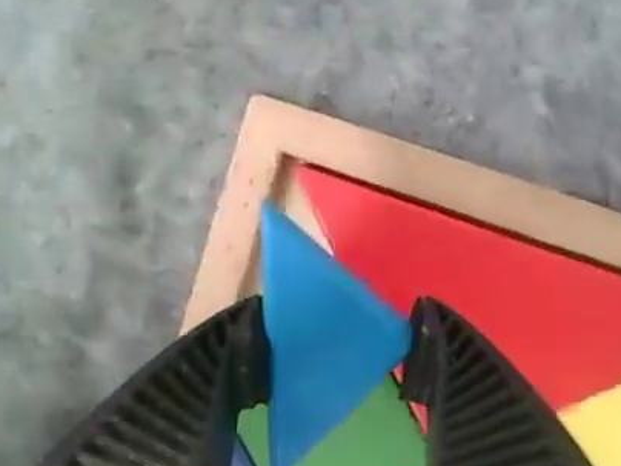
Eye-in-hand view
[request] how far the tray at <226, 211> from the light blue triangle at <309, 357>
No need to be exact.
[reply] 46 millimeters
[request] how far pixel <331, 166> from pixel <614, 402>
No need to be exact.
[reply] 74 millimeters
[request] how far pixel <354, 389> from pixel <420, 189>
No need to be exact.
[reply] 44 millimeters
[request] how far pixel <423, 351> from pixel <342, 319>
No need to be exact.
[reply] 15 millimeters
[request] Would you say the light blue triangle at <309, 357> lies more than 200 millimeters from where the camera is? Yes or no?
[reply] no
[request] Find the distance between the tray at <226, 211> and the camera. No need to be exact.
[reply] 151 millimeters
